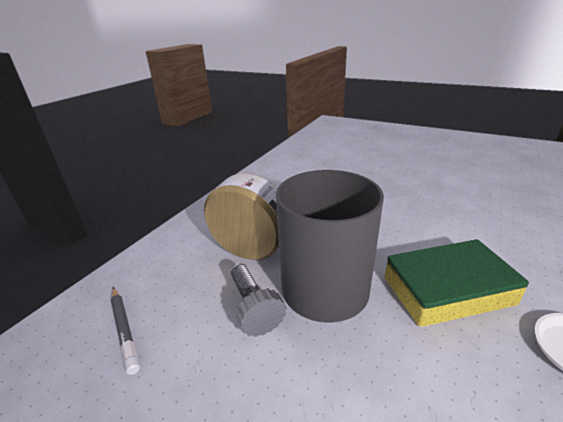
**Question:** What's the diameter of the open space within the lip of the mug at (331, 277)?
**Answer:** about 0.076 metres

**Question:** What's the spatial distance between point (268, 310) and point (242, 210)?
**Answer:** about 0.097 metres

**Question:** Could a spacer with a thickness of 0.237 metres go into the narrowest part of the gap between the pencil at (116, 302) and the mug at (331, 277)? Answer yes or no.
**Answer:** no

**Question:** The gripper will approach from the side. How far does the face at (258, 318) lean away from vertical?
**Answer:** about 0°

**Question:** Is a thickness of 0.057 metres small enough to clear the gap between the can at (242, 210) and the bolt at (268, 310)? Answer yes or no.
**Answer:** no

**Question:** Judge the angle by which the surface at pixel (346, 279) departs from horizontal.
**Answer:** about 90°

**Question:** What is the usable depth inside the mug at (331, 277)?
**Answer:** about 0.095 metres

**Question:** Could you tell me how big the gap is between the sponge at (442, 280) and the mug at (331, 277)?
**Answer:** about 0.017 metres

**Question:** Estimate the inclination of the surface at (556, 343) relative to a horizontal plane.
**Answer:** about 0°

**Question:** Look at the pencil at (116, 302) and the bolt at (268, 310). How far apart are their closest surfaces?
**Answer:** about 0.076 metres

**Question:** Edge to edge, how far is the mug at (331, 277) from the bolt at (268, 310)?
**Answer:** about 0.011 metres

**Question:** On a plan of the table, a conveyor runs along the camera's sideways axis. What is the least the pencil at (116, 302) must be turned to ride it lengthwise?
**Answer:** about 59°

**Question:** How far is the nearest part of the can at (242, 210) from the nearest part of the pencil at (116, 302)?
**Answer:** about 0.099 metres

